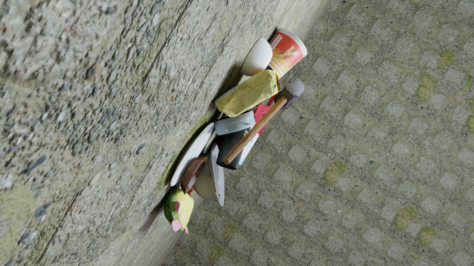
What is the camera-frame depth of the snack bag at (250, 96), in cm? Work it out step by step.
Opposite edges: (219, 110), (278, 77)
Real size parallel to the image plane ~ 18.5 cm
Size in the image = sqrt((278 - 219)**2 + (110 - 77)**2) = 68 px
Focal length ~ 340 px
Depth = focal length * real size / size in the image = 340 * 18.5 / 68 = 92.5 cm
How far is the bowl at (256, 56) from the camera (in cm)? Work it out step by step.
Opposite edges: (266, 39), (244, 75)
Real size parallel to the image plane ~ 11.5 cm
Size in the image = sqrt((266 - 244)**2 + (75 - 39)**2) = 42 px
Depth = focal length * real size / size in the image = 340 * 11.5 / 42 = 93.1 cm
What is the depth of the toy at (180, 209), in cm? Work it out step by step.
Opposite edges: (182, 189), (173, 230)
Real size parallel to the image plane ~ 13.4 cm
Size in the image = sqrt((182 - 173)**2 + (230 - 189)**2) = 42 px
Depth = focal length * real size / size in the image = 340 * 13.4 / 42 = 108.5 cm
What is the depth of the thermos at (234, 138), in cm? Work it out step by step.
Opposite edges: (255, 107), (218, 164)
Real size parallel to the image plane ~ 22.8 cm
Size in the image = sqrt((255 - 218)**2 + (164 - 107)**2) = 68 px
Depth = focal length * real size / size in the image = 340 * 22.8 / 68 = 114.0 cm
